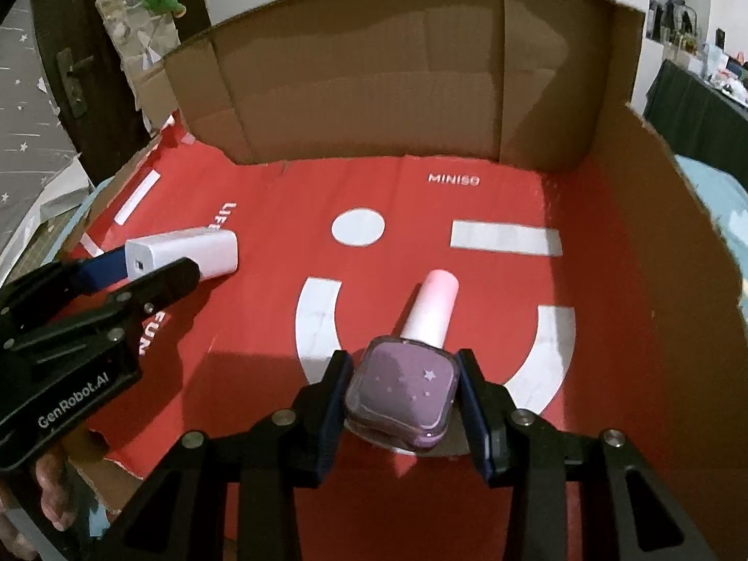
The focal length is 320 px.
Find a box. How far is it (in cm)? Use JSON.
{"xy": [673, 282], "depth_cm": 8.9}
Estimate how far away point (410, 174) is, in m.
0.213
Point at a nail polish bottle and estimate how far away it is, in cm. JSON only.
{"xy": [405, 384], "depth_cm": 9.5}
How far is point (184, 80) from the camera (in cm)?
18.6
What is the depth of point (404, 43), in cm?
15.7
